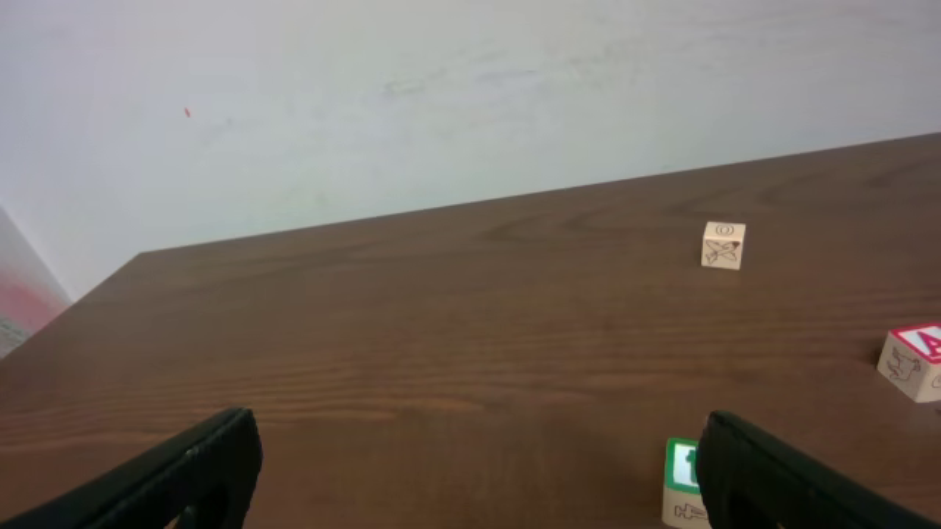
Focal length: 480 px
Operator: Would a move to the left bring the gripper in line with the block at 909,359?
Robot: No
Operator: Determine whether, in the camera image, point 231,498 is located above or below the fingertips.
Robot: Below
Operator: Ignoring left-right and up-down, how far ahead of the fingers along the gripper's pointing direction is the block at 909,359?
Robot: 14.7 centimetres
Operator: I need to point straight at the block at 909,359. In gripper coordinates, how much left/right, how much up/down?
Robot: Right by 24.7 centimetres and down by 9.4 centimetres
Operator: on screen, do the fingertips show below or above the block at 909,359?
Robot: Below
